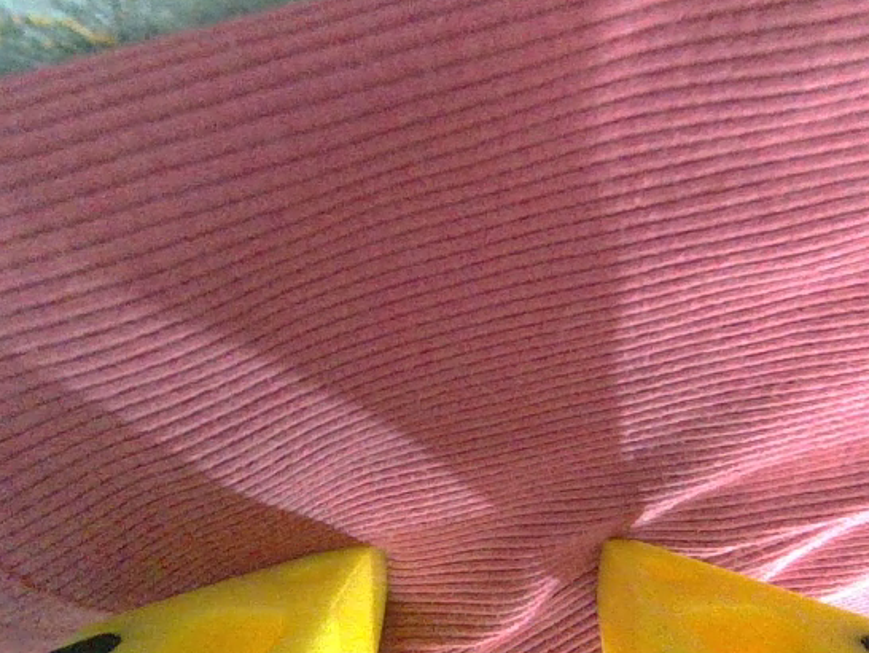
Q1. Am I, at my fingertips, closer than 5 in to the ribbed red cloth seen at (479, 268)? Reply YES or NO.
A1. YES

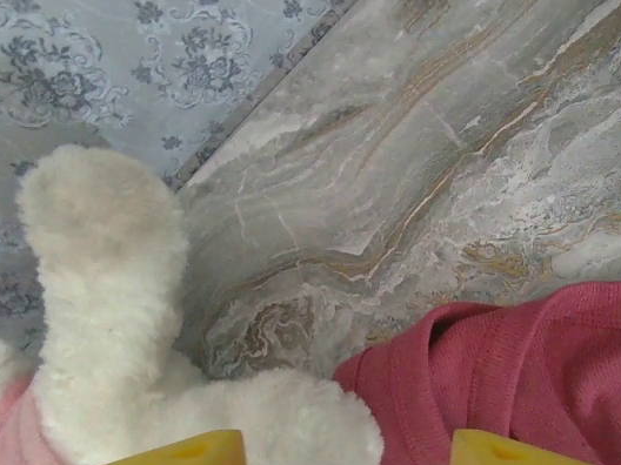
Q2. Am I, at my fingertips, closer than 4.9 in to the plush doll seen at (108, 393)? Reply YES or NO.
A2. NO

